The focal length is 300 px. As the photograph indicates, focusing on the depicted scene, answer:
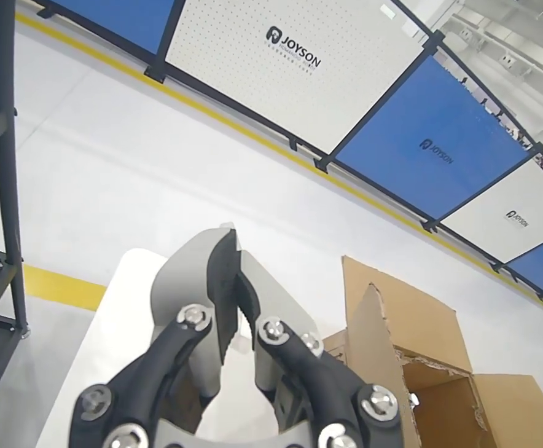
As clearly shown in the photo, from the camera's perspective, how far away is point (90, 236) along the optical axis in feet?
3.440

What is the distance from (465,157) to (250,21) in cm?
199.0

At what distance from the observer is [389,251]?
2361mm

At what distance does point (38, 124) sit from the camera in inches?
48.28

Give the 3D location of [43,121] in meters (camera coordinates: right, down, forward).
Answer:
(-1.049, -0.484, 1.254)

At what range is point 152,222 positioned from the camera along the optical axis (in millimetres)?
1254

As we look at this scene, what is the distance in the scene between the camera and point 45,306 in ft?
2.660

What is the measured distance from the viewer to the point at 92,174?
48.44 inches

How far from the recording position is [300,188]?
217.3 cm

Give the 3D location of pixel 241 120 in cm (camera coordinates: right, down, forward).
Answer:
(-23.2, -79.8, 233.7)

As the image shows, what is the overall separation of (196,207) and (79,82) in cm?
99.9

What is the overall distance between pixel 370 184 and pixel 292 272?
155.1 cm

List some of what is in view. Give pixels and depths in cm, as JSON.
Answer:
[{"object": "box", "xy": [454, 418], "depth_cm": 48.4}]

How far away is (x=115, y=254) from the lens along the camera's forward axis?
41.80 inches

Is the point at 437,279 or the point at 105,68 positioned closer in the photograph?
the point at 105,68

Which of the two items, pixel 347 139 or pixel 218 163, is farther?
pixel 347 139

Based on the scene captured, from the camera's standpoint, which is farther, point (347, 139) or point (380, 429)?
point (347, 139)

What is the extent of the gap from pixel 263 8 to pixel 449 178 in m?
2.044
